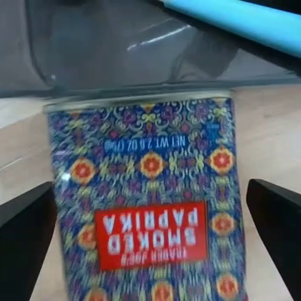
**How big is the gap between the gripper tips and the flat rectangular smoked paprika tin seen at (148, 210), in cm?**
1.3

